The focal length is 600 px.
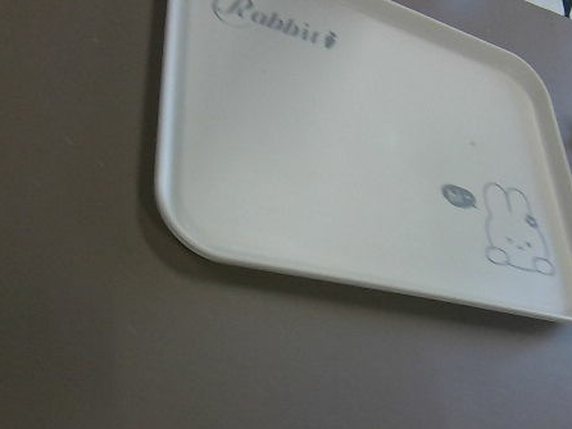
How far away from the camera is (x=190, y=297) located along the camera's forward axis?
28.3 cm

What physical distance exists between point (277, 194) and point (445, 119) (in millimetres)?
160

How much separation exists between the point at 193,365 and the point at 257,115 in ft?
0.492

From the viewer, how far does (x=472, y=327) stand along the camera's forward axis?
0.356 metres

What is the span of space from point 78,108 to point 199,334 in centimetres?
12.8

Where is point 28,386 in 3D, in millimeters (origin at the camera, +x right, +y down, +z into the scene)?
(-103, 69, 236)

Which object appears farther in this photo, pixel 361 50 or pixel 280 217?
pixel 361 50

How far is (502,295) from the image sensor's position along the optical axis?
0.375 meters

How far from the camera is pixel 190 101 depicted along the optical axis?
32.9 cm

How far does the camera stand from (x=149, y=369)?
260 mm

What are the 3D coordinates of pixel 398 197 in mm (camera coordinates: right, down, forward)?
(69, -10, 370)

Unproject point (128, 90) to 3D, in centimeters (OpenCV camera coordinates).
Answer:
(-8.3, -6.6, 31.5)

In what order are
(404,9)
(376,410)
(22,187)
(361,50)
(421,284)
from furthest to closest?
(404,9), (361,50), (421,284), (376,410), (22,187)

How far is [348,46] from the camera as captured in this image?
40.9 cm

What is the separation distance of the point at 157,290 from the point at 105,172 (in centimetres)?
6.4

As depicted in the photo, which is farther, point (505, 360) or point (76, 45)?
point (505, 360)

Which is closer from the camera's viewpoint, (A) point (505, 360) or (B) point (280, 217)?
(B) point (280, 217)

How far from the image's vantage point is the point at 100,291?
265mm

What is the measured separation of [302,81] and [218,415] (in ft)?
0.687

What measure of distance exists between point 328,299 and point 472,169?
0.530 ft

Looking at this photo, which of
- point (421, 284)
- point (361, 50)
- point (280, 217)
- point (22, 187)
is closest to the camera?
point (22, 187)

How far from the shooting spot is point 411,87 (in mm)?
421

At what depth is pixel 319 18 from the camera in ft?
1.338
